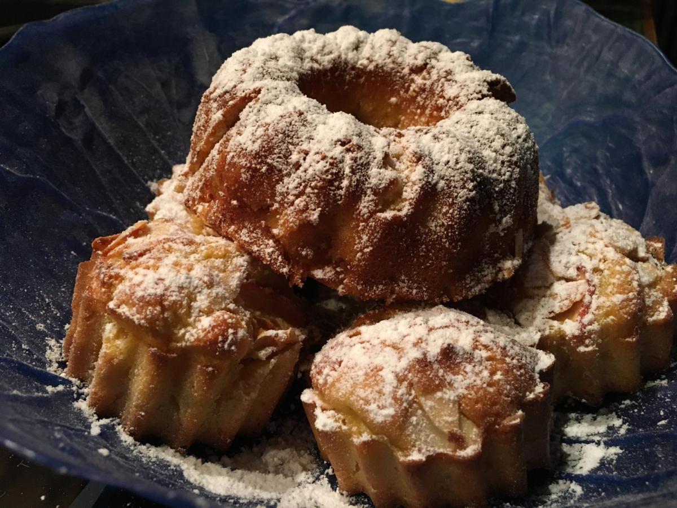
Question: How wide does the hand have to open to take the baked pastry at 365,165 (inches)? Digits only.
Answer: 3.8

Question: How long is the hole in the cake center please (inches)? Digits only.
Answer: 1.8

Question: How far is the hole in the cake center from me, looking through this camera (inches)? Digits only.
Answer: 11.9

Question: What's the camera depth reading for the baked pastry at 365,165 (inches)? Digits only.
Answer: 10.1

